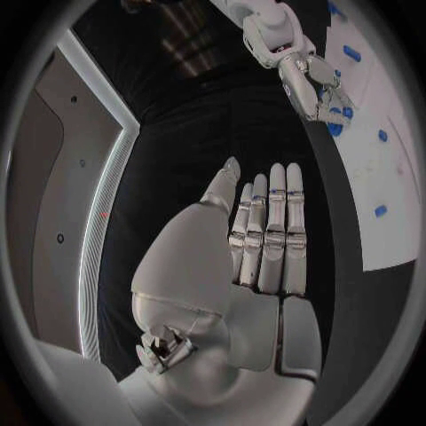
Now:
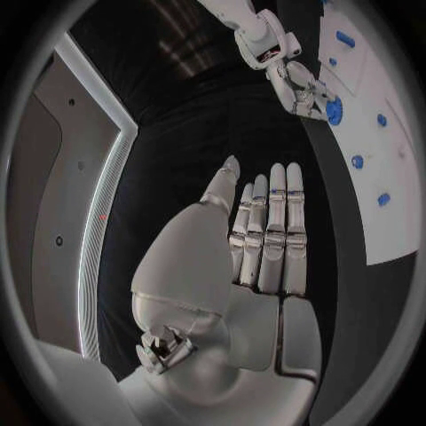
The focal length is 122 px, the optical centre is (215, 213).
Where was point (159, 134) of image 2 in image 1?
[160, 134]
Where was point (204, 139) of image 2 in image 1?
[206, 140]
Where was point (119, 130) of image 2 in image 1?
[121, 128]
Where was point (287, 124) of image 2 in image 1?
[289, 127]
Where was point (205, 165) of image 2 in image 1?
[206, 166]
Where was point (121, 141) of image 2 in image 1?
[122, 140]
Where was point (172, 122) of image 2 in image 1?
[174, 121]
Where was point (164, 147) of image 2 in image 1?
[166, 147]
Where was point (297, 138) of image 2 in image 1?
[298, 141]
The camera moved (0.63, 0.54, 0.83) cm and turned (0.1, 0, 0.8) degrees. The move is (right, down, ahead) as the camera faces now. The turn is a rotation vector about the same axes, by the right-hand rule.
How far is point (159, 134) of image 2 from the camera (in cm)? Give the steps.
In image 1: (160, 134)
Lens distortion: too large to triangulate
Depth by eye ≈ 112.8 cm
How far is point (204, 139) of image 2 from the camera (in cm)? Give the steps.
In image 1: (206, 140)
Lens distortion: too large to triangulate
Depth by eye ≈ 88.4 cm
